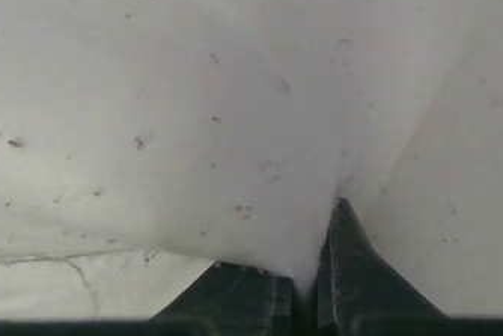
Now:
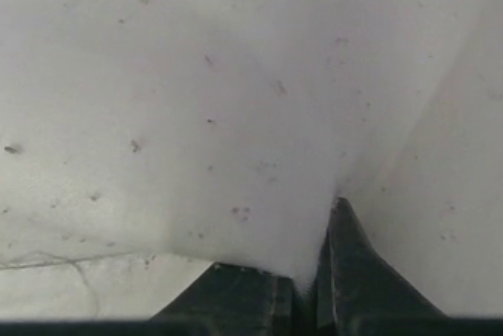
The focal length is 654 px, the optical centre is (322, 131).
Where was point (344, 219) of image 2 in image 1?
on the gripper
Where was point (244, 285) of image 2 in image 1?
on the gripper
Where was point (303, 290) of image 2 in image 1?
on the gripper
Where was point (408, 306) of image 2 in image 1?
on the gripper
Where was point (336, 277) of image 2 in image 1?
on the gripper
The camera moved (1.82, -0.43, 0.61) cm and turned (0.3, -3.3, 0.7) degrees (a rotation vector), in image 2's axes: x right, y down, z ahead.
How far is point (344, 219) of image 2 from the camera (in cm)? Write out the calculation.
In image 1: it moves with the camera, so can't triangulate
Depth by eye ≈ 12.3 cm
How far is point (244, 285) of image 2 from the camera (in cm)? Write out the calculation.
In image 1: it moves with the camera, so can't triangulate
Depth by eye ≈ 9.1 cm
